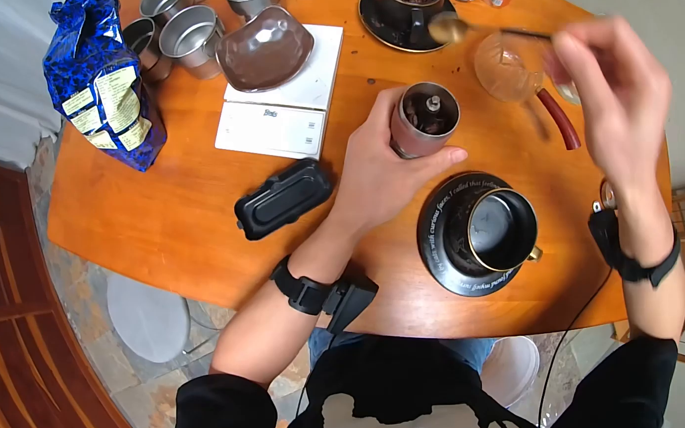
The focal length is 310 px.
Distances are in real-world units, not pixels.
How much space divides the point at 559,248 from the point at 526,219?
0.112 m

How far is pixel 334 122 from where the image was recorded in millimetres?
361

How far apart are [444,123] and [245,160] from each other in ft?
0.784

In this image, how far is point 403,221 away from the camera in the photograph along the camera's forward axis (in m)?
0.352

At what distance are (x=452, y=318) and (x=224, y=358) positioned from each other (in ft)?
0.888

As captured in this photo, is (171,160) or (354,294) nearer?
(354,294)

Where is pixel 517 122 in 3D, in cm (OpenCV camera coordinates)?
(24.1, -12.0, 35.4)

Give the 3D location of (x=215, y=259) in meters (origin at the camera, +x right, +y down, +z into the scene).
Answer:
(-0.156, 0.058, 0.352)

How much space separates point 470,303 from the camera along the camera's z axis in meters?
0.346

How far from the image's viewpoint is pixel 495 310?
344 millimetres

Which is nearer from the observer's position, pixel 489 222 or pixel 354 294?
pixel 354 294

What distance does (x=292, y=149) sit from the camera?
33.8cm

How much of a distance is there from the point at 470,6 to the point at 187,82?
45.1cm

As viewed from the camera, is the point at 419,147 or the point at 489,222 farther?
the point at 489,222

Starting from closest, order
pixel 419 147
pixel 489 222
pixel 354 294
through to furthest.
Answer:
pixel 419 147 < pixel 354 294 < pixel 489 222

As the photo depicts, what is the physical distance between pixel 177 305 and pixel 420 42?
2.359 ft

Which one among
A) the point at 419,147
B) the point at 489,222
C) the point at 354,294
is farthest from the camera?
the point at 489,222

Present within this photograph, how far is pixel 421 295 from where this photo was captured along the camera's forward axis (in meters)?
0.348

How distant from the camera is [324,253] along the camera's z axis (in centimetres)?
27.5

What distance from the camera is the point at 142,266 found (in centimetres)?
35.6

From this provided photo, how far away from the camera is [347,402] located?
31.7cm

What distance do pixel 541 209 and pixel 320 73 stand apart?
34.0cm

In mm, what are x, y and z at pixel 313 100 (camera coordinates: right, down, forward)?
(-33, -130, 333)
